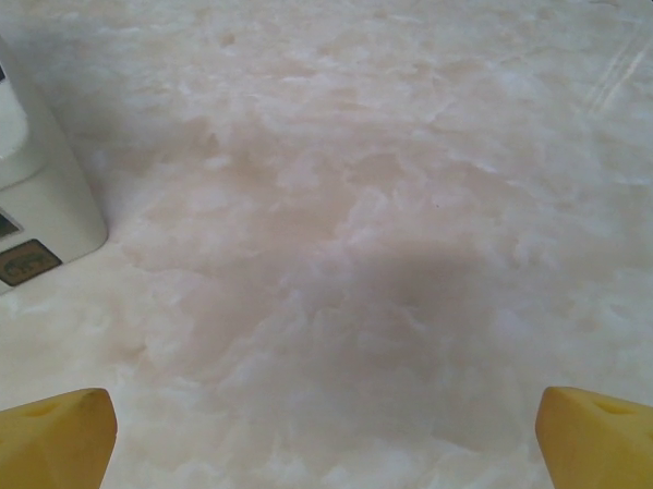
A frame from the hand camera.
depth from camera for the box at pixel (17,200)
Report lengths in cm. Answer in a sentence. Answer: The depth of the box at pixel (17,200) is 19.5 centimeters.
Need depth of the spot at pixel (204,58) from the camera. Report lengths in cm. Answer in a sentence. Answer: In this image, the depth of the spot at pixel (204,58) is roughly 33.8 centimeters.
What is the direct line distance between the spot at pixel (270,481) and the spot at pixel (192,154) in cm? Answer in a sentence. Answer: The spot at pixel (270,481) and the spot at pixel (192,154) are 20.4 centimeters apart.
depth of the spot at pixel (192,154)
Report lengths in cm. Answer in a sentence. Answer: Measured from the camera, the spot at pixel (192,154) is 28.7 centimeters away.
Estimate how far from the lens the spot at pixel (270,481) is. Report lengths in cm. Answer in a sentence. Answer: From where the picture was taken, the spot at pixel (270,481) is about 18.8 centimeters away.
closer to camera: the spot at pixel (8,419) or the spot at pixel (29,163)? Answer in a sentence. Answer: In the depth comparison of the spot at pixel (8,419) and the spot at pixel (29,163), the closer one is the spot at pixel (8,419).
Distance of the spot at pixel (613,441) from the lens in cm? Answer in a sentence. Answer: From where the picture was taken, the spot at pixel (613,441) is about 7.2 centimeters away.
